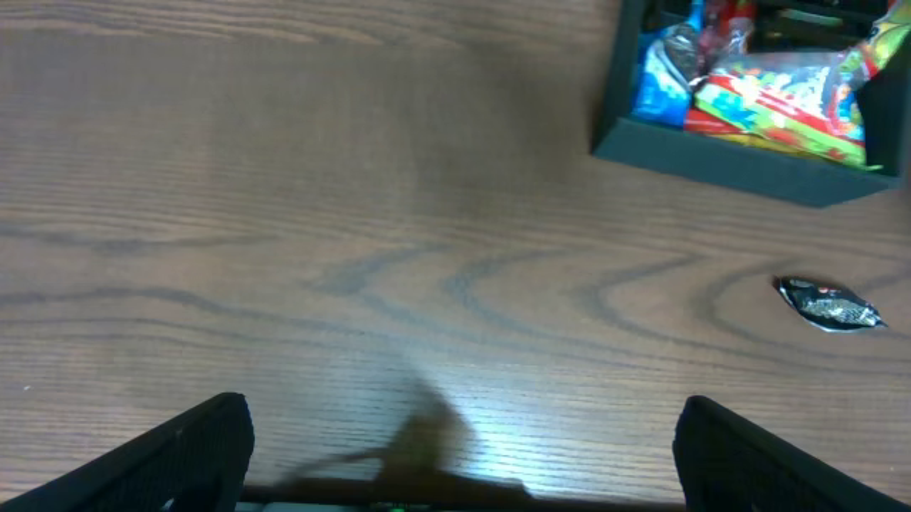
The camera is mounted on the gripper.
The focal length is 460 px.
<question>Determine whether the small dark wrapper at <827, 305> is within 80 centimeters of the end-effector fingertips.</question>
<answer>yes</answer>
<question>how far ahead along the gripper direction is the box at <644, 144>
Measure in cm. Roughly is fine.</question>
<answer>~28 centimeters</answer>
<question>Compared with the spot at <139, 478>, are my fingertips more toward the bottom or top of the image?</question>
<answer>top</answer>
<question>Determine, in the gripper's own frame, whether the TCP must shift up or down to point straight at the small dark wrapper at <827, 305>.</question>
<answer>down</answer>
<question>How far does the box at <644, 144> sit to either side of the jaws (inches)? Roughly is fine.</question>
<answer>right 6 inches</answer>
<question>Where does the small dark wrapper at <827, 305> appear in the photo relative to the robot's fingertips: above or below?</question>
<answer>above</answer>
